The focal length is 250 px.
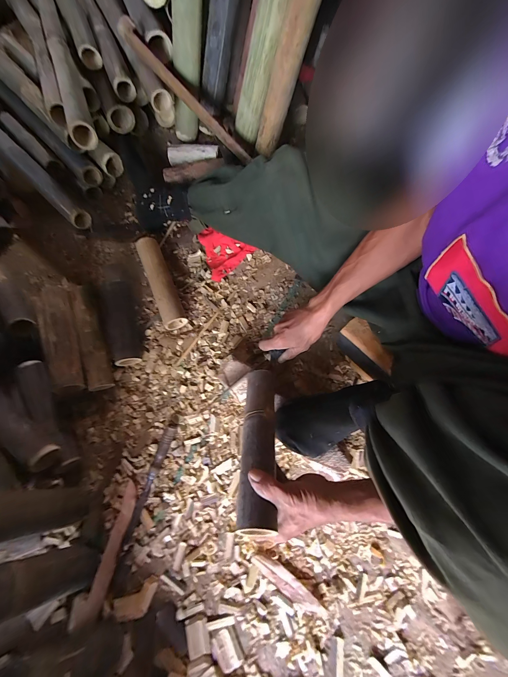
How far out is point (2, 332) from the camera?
56.8cm

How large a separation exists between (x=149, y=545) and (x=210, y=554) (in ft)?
0.417

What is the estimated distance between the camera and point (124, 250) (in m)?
0.730

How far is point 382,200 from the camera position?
443 millimetres

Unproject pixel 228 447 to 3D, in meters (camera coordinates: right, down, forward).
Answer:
(-0.056, 0.240, 0.558)

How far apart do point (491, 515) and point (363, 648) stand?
583mm

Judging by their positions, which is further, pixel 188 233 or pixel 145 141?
pixel 145 141

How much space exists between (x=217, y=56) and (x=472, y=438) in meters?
0.992

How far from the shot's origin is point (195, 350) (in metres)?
0.630

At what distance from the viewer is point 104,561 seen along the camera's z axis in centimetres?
50.9

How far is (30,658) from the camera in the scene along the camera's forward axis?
14.61 inches

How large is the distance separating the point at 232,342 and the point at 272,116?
0.584m

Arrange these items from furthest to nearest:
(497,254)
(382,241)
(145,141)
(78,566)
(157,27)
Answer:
(145,141), (157,27), (78,566), (382,241), (497,254)

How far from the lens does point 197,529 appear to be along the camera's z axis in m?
0.515

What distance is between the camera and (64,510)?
0.477 metres

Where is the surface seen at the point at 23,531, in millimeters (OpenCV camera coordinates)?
(-386, 324, 427)

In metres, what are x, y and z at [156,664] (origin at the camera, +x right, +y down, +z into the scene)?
(-0.172, 0.577, 0.450)

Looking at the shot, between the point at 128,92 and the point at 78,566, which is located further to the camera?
the point at 128,92

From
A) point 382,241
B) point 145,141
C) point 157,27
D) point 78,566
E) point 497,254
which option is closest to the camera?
point 497,254

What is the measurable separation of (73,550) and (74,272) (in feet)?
2.112

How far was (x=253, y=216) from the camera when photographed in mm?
553

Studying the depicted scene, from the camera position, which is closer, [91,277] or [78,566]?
[78,566]

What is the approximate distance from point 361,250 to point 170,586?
2.340 ft
